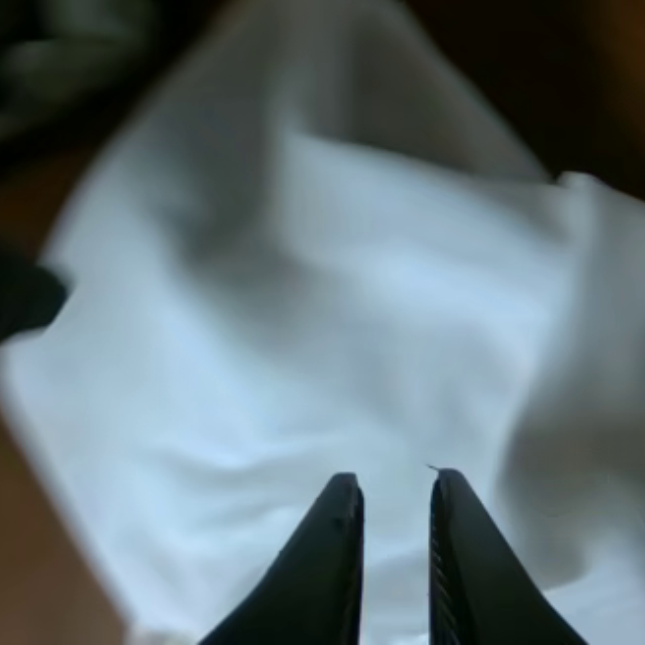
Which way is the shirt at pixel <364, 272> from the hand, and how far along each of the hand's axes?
left 0.9 centimeters, up 0.2 centimeters and forward 8.9 centimeters
